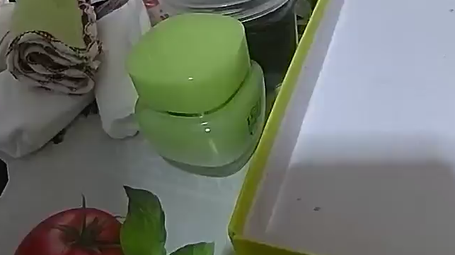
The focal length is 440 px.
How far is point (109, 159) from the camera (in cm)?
22.1
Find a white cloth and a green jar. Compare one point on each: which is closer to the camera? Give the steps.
White cloth: at (116, 96), depth ≈ 22.0 cm
Green jar: at (198, 82), depth ≈ 16.1 cm
Comparison: 16.1 < 22.0
Closer to the camera: green jar
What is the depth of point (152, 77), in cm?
16.4
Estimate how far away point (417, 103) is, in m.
0.216
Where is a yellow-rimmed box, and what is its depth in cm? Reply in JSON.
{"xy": [438, 143], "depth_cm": 19.7}
